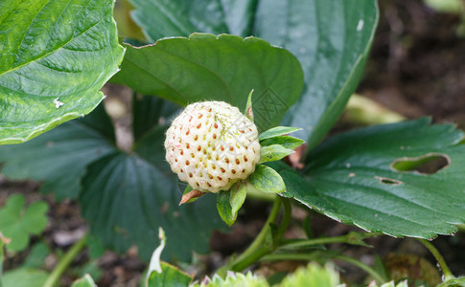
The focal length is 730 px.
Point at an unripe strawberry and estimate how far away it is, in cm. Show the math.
Pixel: (212, 145)
Edge pixels: (165, 141), (259, 151)
Apparent size = √((259 - 165)² + (151 - 141)²) = 95 px
Real size ≈ 2.0 cm
Distance from the camera = focal length · real size / apparent size = 730 · 2.0 / 95 = 15.4 cm
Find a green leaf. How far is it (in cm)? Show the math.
Pixel: (216, 74)
Edge pixels: (124, 62), (300, 83)
Apparent size = √((300 - 124)² + (83 - 62)²) = 177 px
Real size ≈ 4.5 cm
Distance from the camera = focal length · real size / apparent size = 730 · 4.5 / 177 = 18.6 cm
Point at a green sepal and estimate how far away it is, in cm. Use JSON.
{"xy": [277, 132], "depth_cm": 16.2}
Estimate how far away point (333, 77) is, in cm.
21.2
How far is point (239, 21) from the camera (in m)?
0.213
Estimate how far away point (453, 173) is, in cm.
19.0
